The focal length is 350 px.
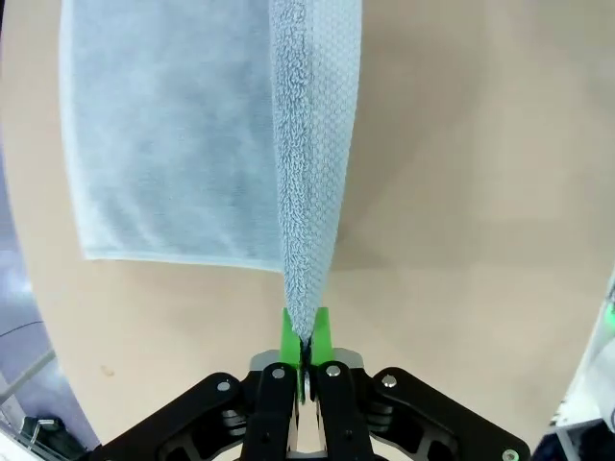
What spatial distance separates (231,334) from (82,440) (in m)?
2.879

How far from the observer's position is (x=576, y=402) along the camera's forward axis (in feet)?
1.285

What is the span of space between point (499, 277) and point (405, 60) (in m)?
0.163

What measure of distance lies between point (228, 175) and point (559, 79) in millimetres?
243

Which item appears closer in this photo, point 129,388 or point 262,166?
point 262,166

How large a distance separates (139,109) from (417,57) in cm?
20.1

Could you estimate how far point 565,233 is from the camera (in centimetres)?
20.7

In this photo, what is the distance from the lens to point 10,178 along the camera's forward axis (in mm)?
283

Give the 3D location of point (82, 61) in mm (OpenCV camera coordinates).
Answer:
(-191, -148, 226)

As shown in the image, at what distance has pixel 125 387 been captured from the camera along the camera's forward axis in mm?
345

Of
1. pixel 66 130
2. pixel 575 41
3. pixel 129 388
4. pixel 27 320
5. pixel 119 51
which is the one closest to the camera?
pixel 575 41

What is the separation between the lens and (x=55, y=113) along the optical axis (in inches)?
9.74

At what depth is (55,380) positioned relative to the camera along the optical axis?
178.6cm

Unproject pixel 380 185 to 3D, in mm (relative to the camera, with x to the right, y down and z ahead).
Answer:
(48, -33, 223)

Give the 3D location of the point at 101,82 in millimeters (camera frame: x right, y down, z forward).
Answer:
(-167, -125, 230)

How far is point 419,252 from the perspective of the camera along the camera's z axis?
9.16 inches

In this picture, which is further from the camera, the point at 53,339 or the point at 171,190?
the point at 53,339

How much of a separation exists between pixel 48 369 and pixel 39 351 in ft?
0.550

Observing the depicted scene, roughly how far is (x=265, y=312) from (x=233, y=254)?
0.053 metres

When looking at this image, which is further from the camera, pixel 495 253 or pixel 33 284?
pixel 33 284

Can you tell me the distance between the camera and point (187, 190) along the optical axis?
24.7 cm

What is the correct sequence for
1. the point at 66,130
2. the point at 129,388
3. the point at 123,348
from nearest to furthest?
the point at 66,130, the point at 123,348, the point at 129,388

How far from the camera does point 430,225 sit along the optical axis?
22.5cm
